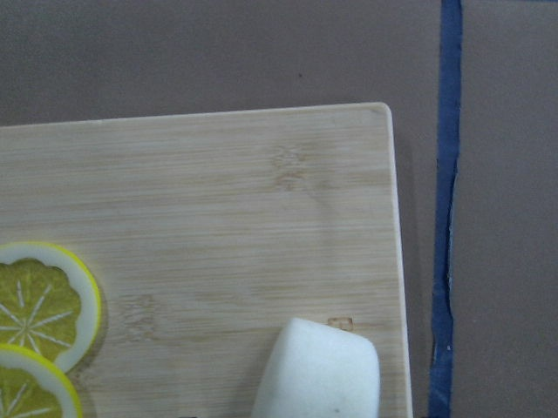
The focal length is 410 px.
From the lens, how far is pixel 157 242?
0.543 feet

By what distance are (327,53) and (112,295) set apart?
0.455ft

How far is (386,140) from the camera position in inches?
6.49

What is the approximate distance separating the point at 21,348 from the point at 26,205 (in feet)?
0.19

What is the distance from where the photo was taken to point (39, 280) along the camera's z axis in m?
0.16

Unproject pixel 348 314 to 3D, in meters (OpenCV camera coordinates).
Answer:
(0.027, 0.041, 0.162)

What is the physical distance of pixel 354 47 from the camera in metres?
0.18

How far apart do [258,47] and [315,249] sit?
0.09 metres

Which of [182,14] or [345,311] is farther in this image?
[182,14]

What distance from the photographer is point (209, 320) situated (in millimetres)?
163

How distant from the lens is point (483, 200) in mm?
176

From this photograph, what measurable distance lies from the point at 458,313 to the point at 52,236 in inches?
6.80

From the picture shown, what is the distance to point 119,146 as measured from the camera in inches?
6.63

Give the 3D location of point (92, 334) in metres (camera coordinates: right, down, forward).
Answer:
(-0.074, 0.049, 0.161)

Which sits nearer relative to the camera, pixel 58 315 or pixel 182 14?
pixel 58 315

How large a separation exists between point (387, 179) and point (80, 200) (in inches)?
4.96

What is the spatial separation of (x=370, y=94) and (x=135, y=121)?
102mm

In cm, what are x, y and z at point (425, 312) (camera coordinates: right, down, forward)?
(6.3, 4.3, 17.3)

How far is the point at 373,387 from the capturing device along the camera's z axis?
13.2cm

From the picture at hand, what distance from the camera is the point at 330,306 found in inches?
6.38
